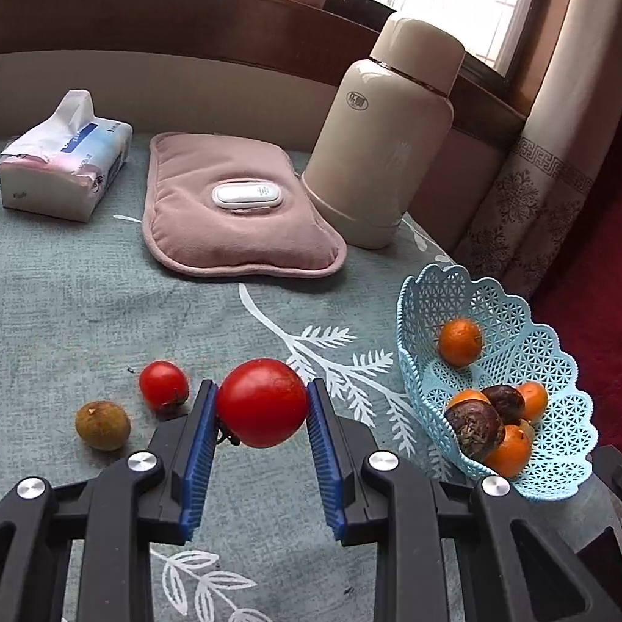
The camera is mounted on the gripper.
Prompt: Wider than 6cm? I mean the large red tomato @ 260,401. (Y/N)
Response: N

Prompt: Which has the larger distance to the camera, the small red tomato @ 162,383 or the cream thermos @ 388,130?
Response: The more distant is the cream thermos.

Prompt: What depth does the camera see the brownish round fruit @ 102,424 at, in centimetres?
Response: That's 16.0cm.

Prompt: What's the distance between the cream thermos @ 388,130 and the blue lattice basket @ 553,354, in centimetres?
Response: Best guess: 26.5cm.

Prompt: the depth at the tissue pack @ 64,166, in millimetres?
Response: Close to 260mm.

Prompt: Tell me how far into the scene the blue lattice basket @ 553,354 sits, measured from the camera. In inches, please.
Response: About 10.7in.

